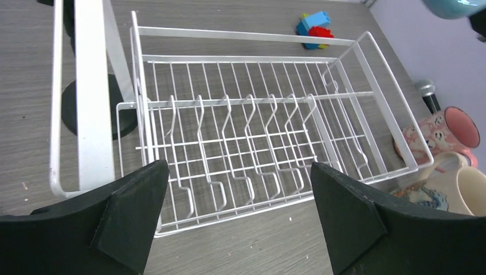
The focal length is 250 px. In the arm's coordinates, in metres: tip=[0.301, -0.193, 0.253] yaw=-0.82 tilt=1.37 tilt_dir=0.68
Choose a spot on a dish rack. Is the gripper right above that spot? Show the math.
Dish rack: at (245, 117)
Spot straight below the gripper: (187, 221)
Offset right in the image ≈ 0.085 m
Offset up in the image ≈ 0.185 m
Image right, in the arm's axes = (cos(yaw), sin(yaw)) = (cos(-0.82), sin(-0.82)) = (0.682, -0.731)
Image up, in the arm's axes = (-sin(yaw), cos(yaw)) = (0.731, 0.682)
Move = offset right * image right + offset up * image up = 0.085 * (0.682, -0.731) + 0.185 * (0.731, 0.682) = (0.193, 0.064) m
New position = tip + move = (0.301, -0.193) + (0.193, 0.064) = (0.494, -0.129) m
Length of the move = sqrt(0.193^2 + 0.064^2) = 0.203 m
Lined up (within 0.02 m)? 0.203 >= 0.02, so no
